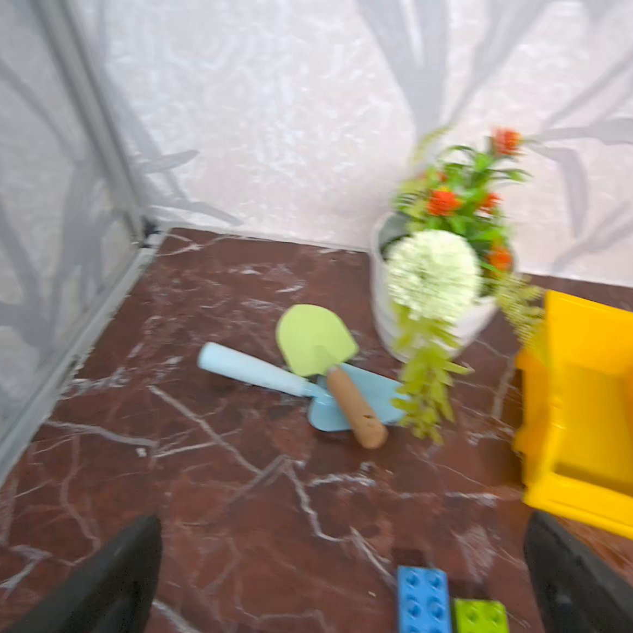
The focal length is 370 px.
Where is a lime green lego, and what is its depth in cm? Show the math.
Location: (481, 610)
Edge pixels: (456, 626), (508, 626)
Span in pixels = 508 - 456 = 52 px
True span: about 3.5 cm
Distance from the camera = focal length * true span / span in pixels = 370 * 3.5 / 52 = 24.9 cm
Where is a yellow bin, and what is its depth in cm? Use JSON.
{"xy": [619, 440], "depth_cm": 34.6}
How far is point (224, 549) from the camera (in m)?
0.279
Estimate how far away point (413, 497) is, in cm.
31.0
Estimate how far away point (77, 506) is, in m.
0.291
